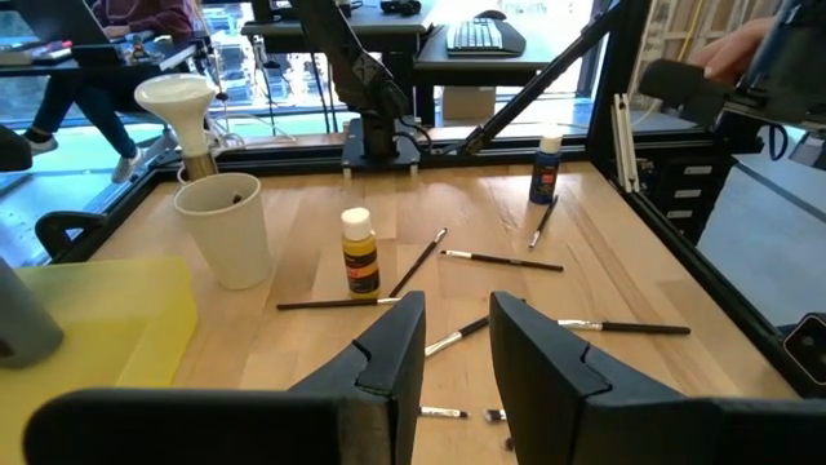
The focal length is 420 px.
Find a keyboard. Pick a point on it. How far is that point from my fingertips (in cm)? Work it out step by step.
Where the fingertips would meet: pixel (455, 309), depth: about 11.0 cm
Keyboard: pixel (480, 36), depth: about 111.5 cm
Forward = object depth - fingertip depth = 111.5 - 11.0 = 100.5 cm
Right of the fingertips: about 16.1 cm
Down from the fingertips: about -55.4 cm
Total distance = sqrt(forward^2 + right^2 + down^2) = sqrt(100.5^2 + 16.1^2 + (-55.4)^2) = 115.9 cm
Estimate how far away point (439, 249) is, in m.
0.516
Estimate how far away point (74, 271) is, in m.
0.400
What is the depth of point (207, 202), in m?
0.443
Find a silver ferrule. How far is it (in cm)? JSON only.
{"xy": [454, 337], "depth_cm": 39.6}
